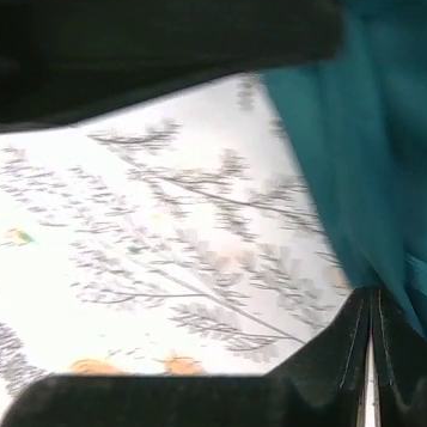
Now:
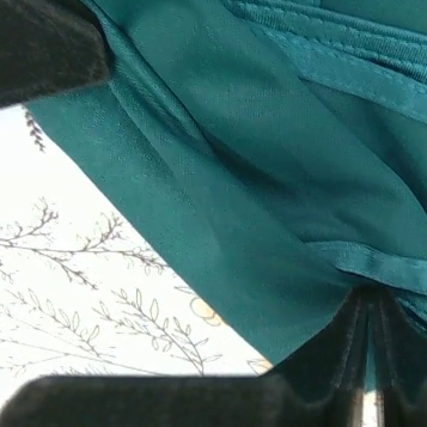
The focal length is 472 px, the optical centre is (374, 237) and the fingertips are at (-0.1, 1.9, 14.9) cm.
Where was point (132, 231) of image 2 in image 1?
[300, 195]
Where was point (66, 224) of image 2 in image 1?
[246, 178]
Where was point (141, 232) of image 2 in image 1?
[309, 198]
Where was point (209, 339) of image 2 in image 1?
[334, 306]
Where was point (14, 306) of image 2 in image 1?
[173, 242]
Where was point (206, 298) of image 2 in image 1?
[347, 268]
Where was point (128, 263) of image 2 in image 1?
[283, 223]
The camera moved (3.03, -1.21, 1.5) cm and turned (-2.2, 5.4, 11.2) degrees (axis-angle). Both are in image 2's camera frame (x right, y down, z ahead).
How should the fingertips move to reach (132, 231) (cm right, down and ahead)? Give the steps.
Same point in image 1: (300, 195)
Lens distortion: small
Without the rotation = (300, 195) rotated by (2.2, -5.4, -11.2) degrees = (245, 196)
Shift in x = 245 − 132 = 113 px
Pixels from centre = 245 − 374 = -129 px
Depth = (focal length × move right − pixels from centre × move ahead) ÷ shift = (472 × 3.03 − (-129) × 1.5) ÷ 113 = (1430.16 − (-193.5)) ÷ 113 = 1623.66 ÷ 113 = 14.4 cm
Right of the camera = (x − centre x) × depth ÷ focal length = (132 − 374) × 14.4 ÷ 472 = -7.4 cm
Down from the camera = (y − centre y) × depth ÷ focal length = (231 − 237) × 14.4 ÷ 472 = -0.2 cm
From the fingertips = (right, down, depth) − fingertips = (-7.4, -0.2, 14.4) − (-0.1, 1.9, 14.9) = (-7.3, -2.1, -0.5) cm
Would closing now pinch that exact spot? no
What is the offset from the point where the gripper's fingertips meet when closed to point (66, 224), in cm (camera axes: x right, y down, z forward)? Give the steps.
Same point in image 1: (246, 178)
Lens distortion: small
Without the rotation = (246, 178) rotated by (2.2, -5.4, -11.2) degrees = (185, 189)
Shift in x = 185 − 66 = 119 px
Pixels from centre = 185 − 374 = -189 px
Depth = (focal length × move right − pixels from centre × move ahead) ÷ shift = (472 × 3.03 − (-189) × 1.5) ÷ 119 = (1430.16 − (-283.5)) ÷ 119 = 1713.66 ÷ 119 = 14.4 cm
Right of the camera = (x − centre x) × depth ÷ focal length = (66 − 374) × 14.4 ÷ 472 = -9.4 cm
Down from the camera = (y − centre y) × depth ÷ focal length = (224 − 237) × 14.4 ÷ 472 = -0.4 cm
From the fingertips = (right, down, depth) − fingertips = (-9.4, -0.4, 14.4) − (-0.1, 1.9, 14.9) = (-9.3, -2.3, -0.5) cm
Would closing now pinch that exact spot? no
